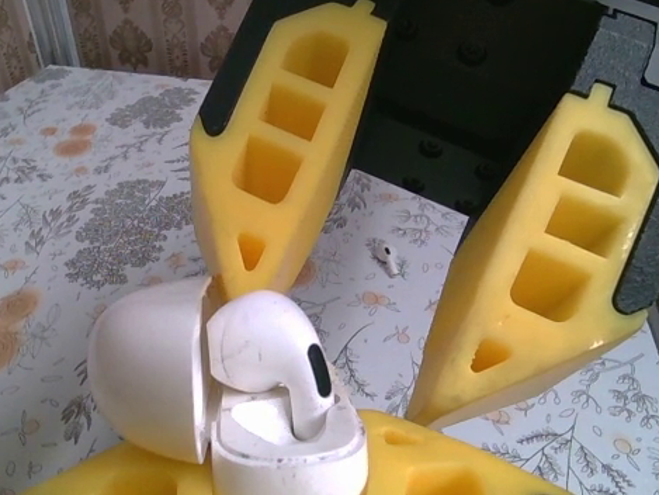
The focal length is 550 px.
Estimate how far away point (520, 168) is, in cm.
10.1
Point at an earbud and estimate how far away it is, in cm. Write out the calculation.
Location: (264, 345)
Edge pixels: (216, 312), (333, 397)
Span in the image = √((333 − 216)² + (397 − 312)²) = 145 px
Real span ≈ 2.0 cm
Depth = focal length × real span ÷ span in the image = 550 × 2.0 ÷ 145 = 7.6 cm
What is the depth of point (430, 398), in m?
0.087
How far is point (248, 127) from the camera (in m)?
0.099
